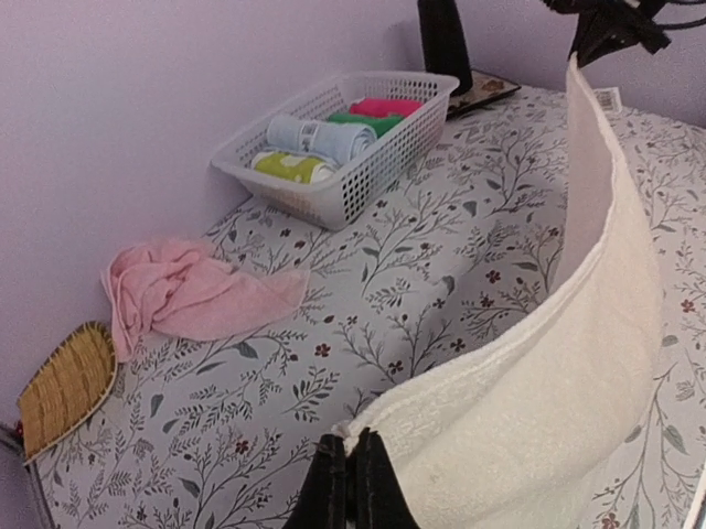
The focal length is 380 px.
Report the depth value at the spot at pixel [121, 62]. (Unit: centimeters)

approximately 39 cm

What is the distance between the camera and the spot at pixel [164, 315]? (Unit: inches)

approximately 17 in

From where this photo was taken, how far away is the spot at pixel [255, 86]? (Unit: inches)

approximately 22 in

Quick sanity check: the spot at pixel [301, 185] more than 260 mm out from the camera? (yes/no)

yes

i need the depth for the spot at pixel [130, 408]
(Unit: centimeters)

approximately 38 cm

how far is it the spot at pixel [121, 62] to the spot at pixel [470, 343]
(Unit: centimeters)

approximately 55 cm

